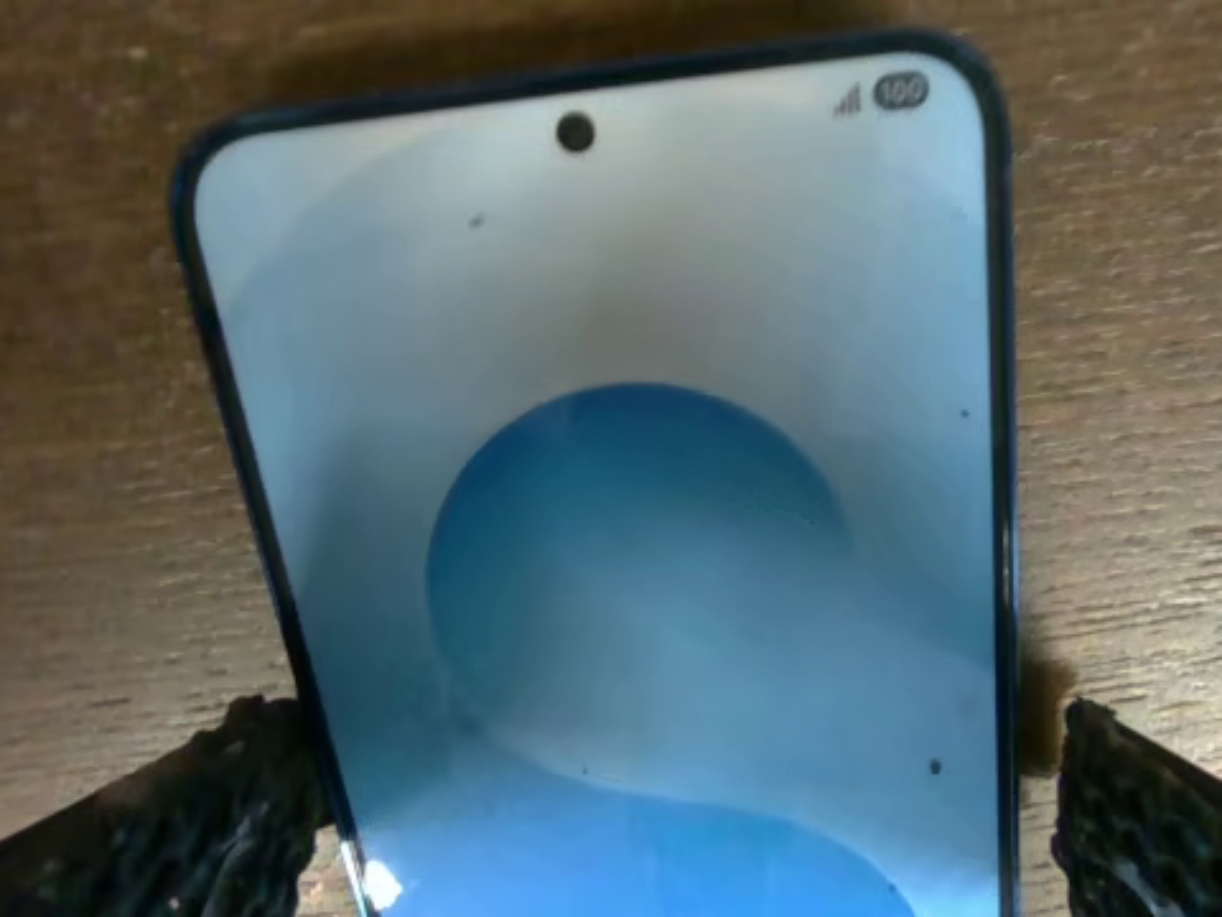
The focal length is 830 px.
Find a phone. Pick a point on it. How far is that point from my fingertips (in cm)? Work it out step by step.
Where the fingertips would meet: pixel (698, 753), depth ≈ 9.5 cm
Phone: pixel (599, 296), depth ≈ 7.4 cm
Forward = object depth - fingertip depth = 7.4 - 9.5 = -2.1 cm
Right of the fingertips ≈ -0.9 cm
Down from the fingertips ≈ -4.8 cm
Distance = √(forward² + right² + down²) = √((-2.1)² + (-0.9)² + (-4.8)²) = 5.3 cm
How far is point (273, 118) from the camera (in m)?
0.07
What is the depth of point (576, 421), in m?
0.08
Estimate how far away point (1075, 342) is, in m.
0.09
